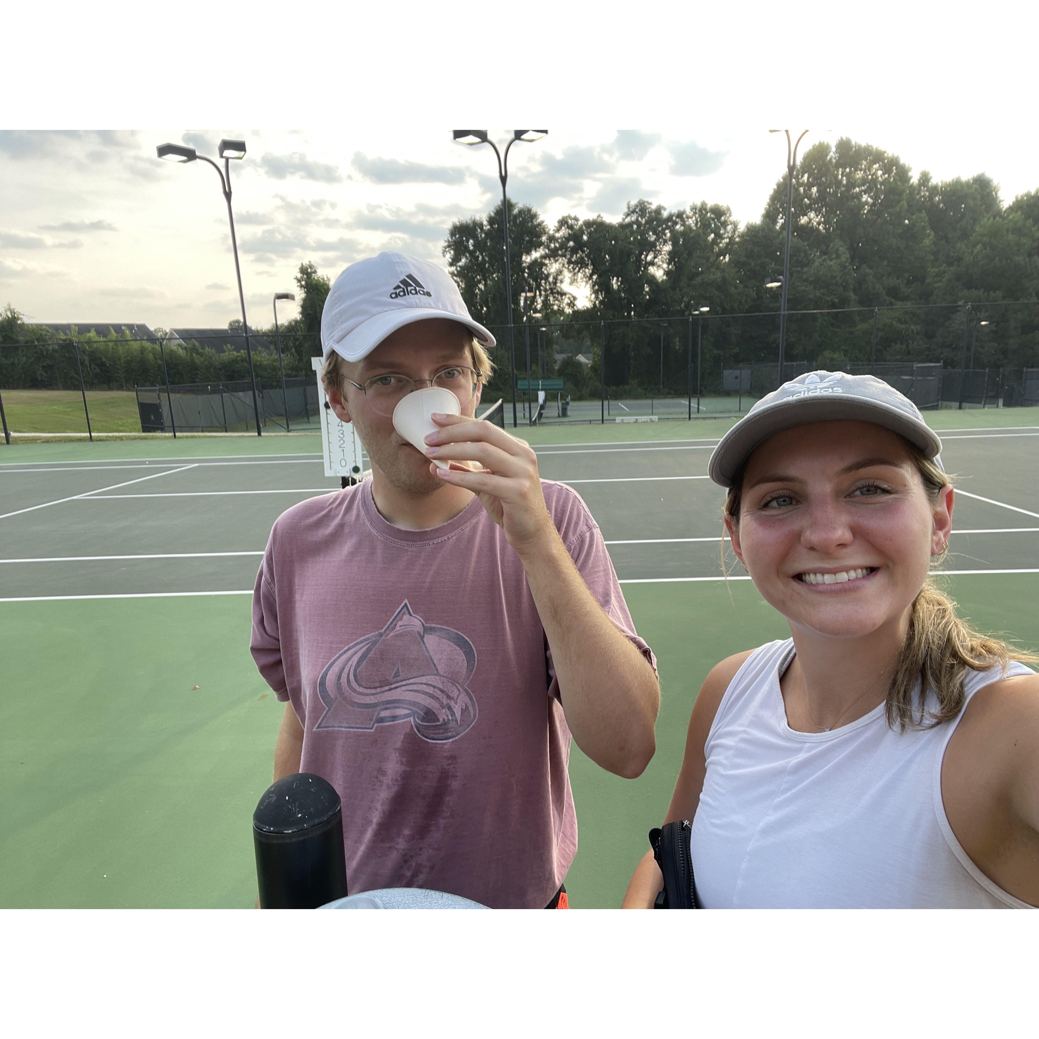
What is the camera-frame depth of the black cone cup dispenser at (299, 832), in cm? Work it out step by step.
Edges: (293, 773), (305, 908)
True size across the view ≈ 15.2 cm
Size in pixels = sqrt((305 - 293)^2 + (908 - 773)^2) = 136 px
Focal length ≈ 690 px
Depth = focal length * true size / size in pixels = 690 * 15.2 / 136 = 77.1 cm
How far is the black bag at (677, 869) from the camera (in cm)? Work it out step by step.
Edges: (668, 823), (677, 908)
True size across the view ≈ 17.3 cm
Size in pixels = sqrt((677 - 668)^2 + (908 - 823)^2) = 85 px
Depth = focal length * true size / size in pixels = 690 * 17.3 / 85 = 140.4 cm
